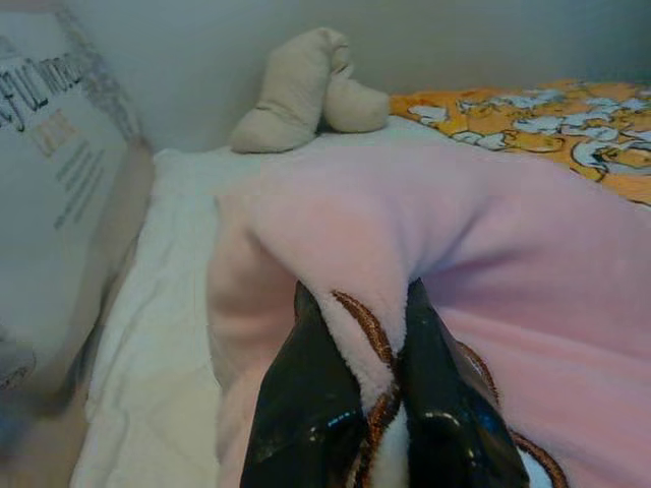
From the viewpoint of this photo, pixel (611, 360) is 10.6 centimetres away.
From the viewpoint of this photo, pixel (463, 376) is 5.9 centimetres away.
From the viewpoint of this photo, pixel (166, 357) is 45.3 centimetres away.
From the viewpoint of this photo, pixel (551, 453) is 8.2 centimetres away.
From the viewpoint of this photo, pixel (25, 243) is 45.3 centimetres away.
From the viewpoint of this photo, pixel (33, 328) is 38.3 centimetres away.
